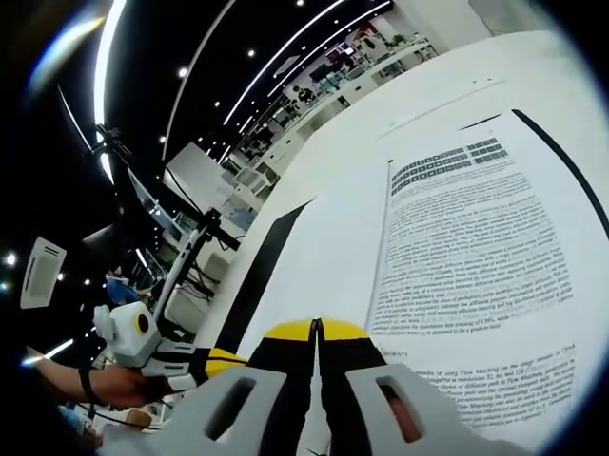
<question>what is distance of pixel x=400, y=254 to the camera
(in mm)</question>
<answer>Looks like 140 millimetres.</answer>
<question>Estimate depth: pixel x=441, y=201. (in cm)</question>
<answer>13.6 centimetres from the camera.</answer>
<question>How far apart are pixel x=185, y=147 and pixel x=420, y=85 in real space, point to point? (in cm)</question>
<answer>It's about 517.3 centimetres.</answer>
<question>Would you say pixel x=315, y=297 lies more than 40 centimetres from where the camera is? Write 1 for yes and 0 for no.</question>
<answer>0</answer>
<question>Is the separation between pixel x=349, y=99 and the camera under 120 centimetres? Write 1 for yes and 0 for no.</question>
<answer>0</answer>
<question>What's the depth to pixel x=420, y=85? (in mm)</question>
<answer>About 358 millimetres.</answer>
